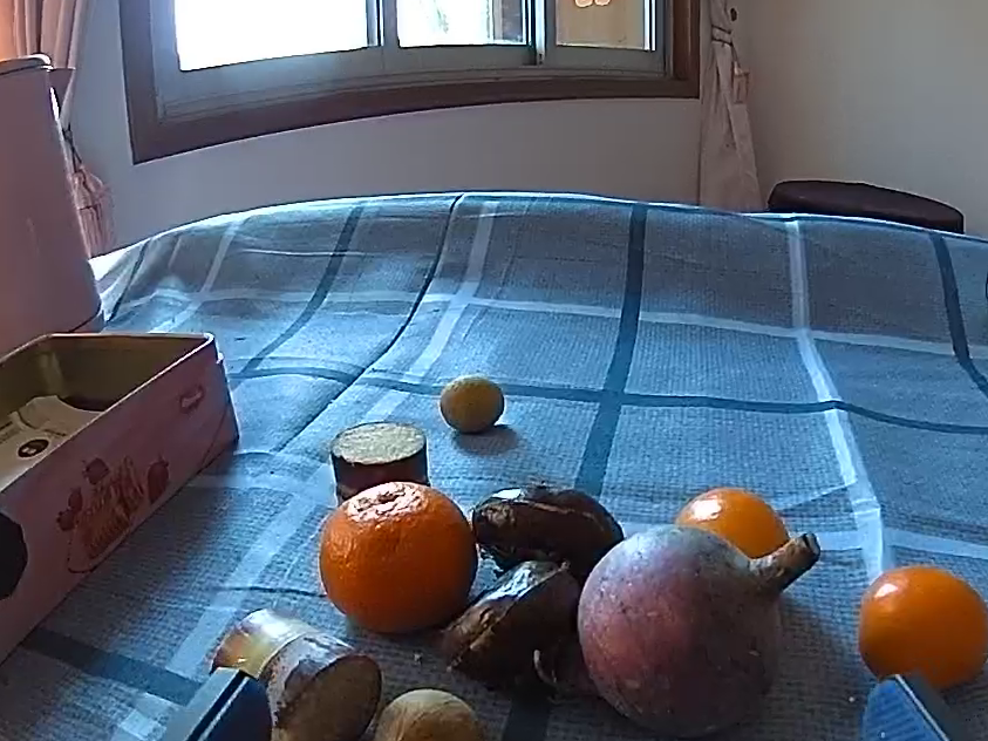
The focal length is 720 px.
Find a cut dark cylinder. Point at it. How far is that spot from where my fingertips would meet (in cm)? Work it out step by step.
Where the fingertips would meet: at (571, 667), depth ≈ 12.9 cm
Cut dark cylinder: at (381, 461), depth ≈ 23.7 cm
Forward = object depth - fingertip depth = 23.7 - 12.9 = 10.8 cm
Right of the fingertips ≈ -6.3 cm
Down from the fingertips ≈ -3.9 cm
Total distance = √(forward² + right² + down²) = √(10.8² + (-6.3)² + (-3.9)²) = 13.1 cm
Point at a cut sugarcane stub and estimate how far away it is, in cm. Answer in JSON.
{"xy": [324, 698], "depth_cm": 15.3}
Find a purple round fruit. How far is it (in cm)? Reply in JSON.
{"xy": [681, 629], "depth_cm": 15.1}
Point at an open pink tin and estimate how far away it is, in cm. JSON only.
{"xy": [54, 471], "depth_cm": 20.7}
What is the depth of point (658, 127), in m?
2.120
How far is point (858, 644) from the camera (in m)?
0.182
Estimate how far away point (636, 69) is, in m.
2.045
